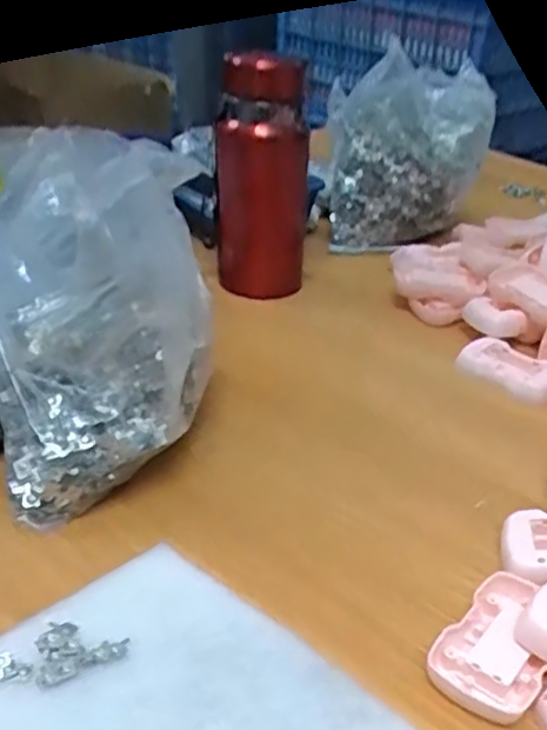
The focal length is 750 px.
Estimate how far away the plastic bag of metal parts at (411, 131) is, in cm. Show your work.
Edge pixels: (393, 35), (392, 249)
Real span: about 24.6 cm
Span in pixels = sqrt((393 - 392)^2 + (249 - 35)^2) = 214 px
Distance from the camera = focal length * real span / span in pixels = 750 * 24.6 / 214 = 86.2 cm
